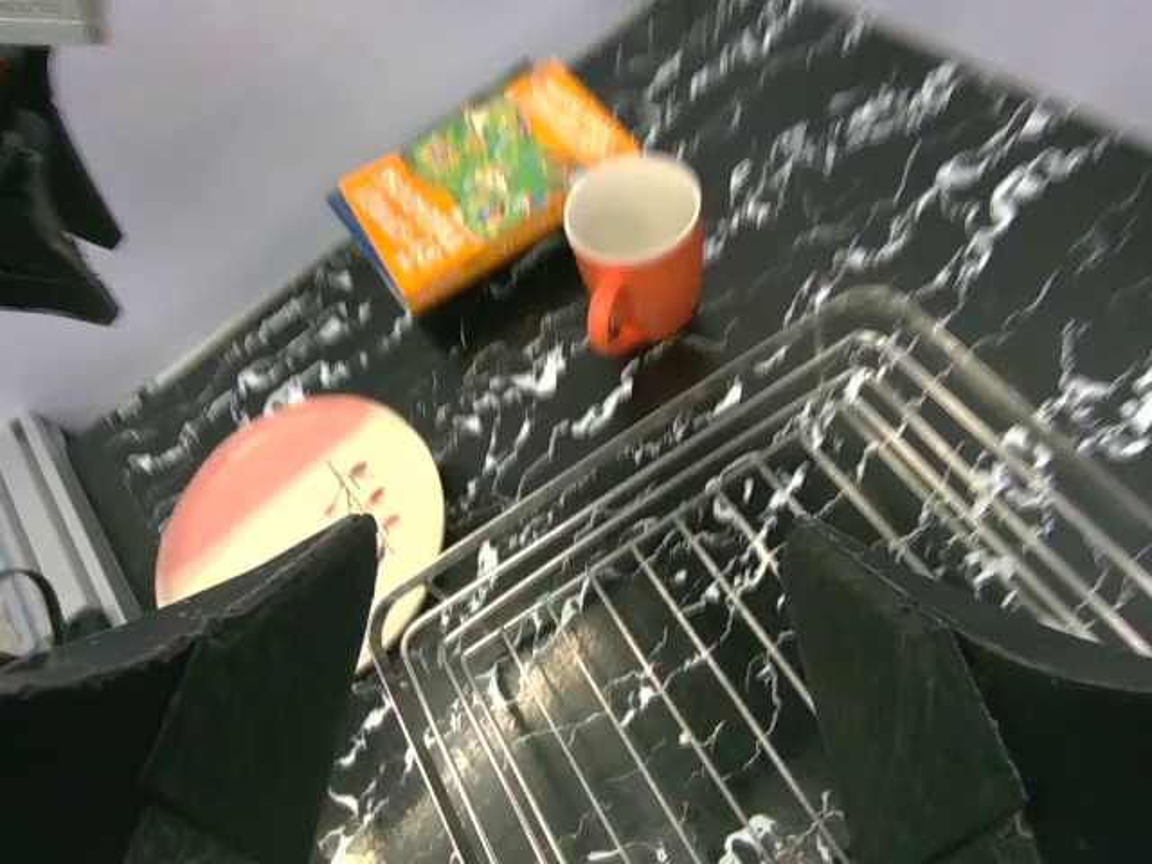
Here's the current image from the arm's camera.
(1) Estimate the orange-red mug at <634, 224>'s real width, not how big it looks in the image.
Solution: around 7.5 cm
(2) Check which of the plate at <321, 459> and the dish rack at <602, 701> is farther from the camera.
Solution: the plate
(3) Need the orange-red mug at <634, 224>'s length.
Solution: around 11.8 cm
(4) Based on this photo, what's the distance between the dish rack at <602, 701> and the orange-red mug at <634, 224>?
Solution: around 29.1 cm
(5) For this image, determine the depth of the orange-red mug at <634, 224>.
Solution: around 44.9 cm
